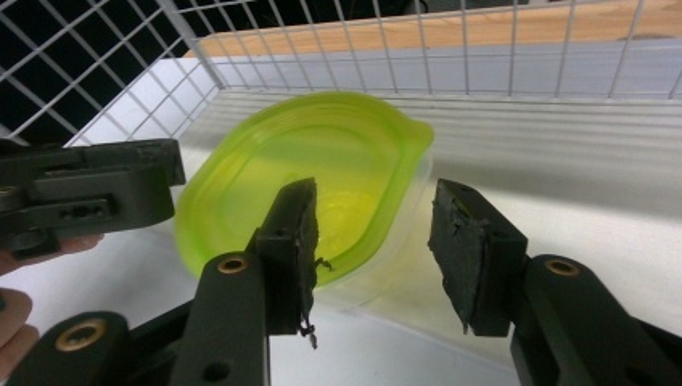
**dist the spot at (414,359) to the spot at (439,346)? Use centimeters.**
1.3 cm or so.

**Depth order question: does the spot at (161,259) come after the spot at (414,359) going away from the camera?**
yes

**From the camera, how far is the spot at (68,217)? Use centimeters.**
Its depth is about 12.2 cm.

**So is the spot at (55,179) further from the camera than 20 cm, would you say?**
no

